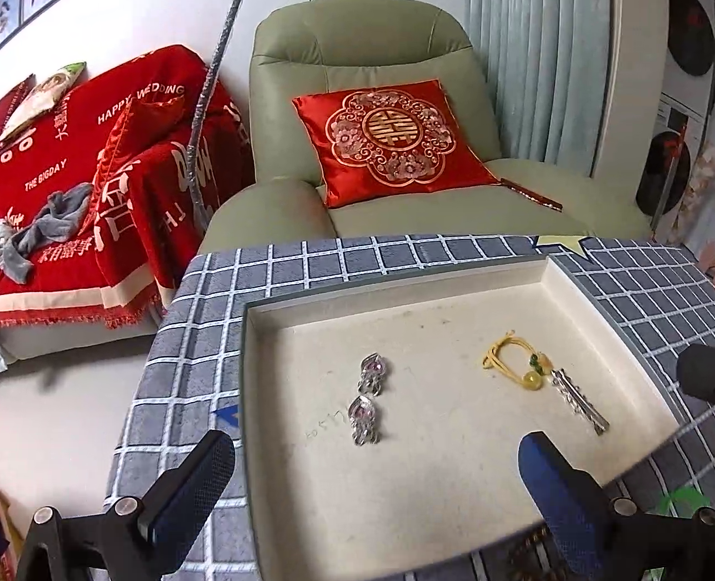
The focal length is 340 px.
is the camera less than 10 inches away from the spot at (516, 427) Yes.
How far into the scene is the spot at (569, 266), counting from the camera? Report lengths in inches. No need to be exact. 14 inches.
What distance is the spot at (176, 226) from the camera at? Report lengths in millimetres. 670 millimetres.
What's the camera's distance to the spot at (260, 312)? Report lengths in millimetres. 271 millimetres.
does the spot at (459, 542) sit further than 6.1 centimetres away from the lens Yes.
